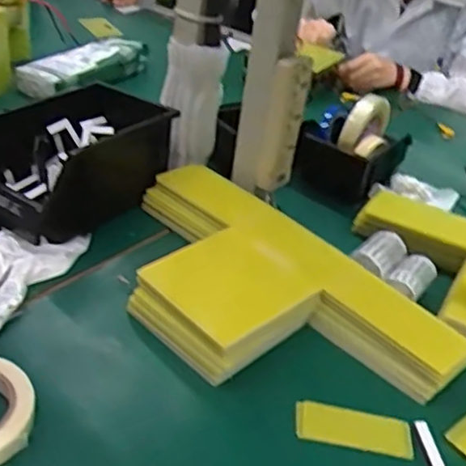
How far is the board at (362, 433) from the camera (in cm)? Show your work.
Edge pixels: (295, 418), (412, 441)
Actual span ≈ 11.0 cm
Span in pixels = sqrt((412 - 295)^2 + (441 - 418)^2) = 119 px
Focal length ≈ 630 px
Depth = focal length * actual span / span in pixels = 630 * 11.0 / 119 = 58.2 cm
